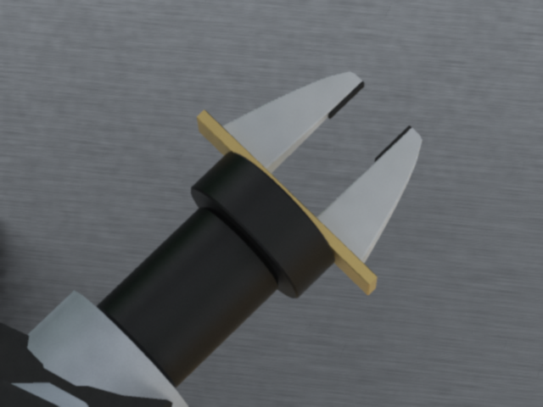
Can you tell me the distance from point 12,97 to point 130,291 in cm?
117.6

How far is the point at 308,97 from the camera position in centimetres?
108.4

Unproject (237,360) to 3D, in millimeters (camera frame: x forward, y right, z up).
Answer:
(2056, -31, -147)

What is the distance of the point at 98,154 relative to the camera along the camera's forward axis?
7.085 feet

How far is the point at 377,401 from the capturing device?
2.029m

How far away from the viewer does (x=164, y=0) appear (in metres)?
2.229

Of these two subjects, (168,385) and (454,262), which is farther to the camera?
(454,262)

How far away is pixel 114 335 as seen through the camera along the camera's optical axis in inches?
40.14

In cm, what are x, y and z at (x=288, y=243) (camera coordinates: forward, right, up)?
(103.8, 0.8, -1.9)

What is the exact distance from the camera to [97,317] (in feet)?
3.360

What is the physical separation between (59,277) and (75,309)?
42.43 inches

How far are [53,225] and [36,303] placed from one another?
0.083 m

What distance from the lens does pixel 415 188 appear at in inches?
83.43

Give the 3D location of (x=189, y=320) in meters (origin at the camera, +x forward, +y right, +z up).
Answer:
(1.036, -0.038, -0.055)

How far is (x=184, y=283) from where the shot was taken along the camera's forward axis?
3.403ft

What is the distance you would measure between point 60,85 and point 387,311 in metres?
0.407

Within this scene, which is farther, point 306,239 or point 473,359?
point 473,359

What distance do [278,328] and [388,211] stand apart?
100.8 centimetres

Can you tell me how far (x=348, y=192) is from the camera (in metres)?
1.069

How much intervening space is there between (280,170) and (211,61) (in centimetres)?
14.1
